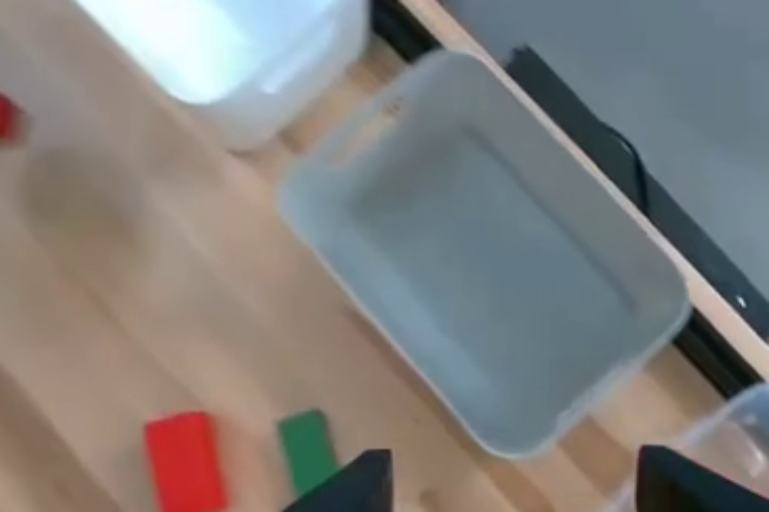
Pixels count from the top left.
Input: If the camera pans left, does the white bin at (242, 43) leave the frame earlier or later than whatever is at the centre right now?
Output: later
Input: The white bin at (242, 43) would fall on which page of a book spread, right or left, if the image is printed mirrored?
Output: right
